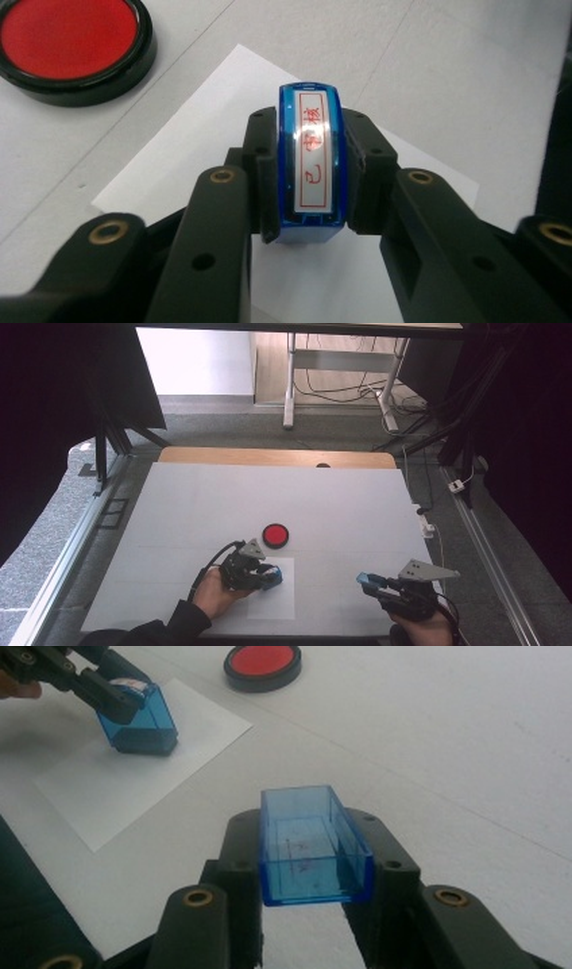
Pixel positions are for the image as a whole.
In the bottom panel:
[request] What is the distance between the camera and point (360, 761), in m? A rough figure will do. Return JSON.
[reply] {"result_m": 0.25}
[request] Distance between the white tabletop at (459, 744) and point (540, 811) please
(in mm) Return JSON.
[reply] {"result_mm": 65}
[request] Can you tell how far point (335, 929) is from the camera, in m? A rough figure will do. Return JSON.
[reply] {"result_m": 0.19}
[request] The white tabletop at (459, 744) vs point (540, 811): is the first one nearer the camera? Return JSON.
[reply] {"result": false}
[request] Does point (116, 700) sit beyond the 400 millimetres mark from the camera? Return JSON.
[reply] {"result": false}
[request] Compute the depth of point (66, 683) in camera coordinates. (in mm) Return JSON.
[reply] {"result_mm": 230}
